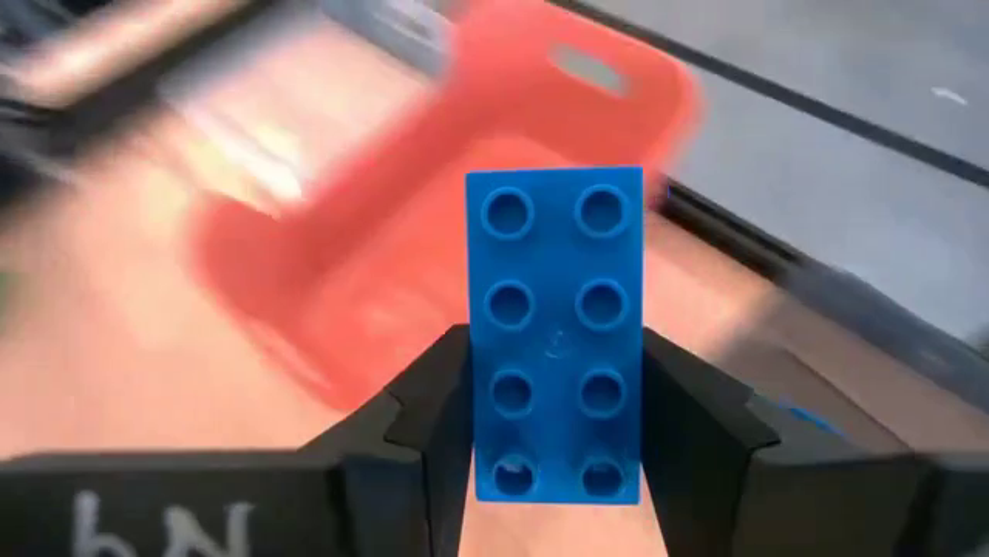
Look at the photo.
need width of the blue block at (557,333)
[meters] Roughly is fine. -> 0.03
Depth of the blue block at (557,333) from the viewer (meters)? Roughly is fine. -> 0.09
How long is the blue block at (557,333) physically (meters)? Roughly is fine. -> 0.06
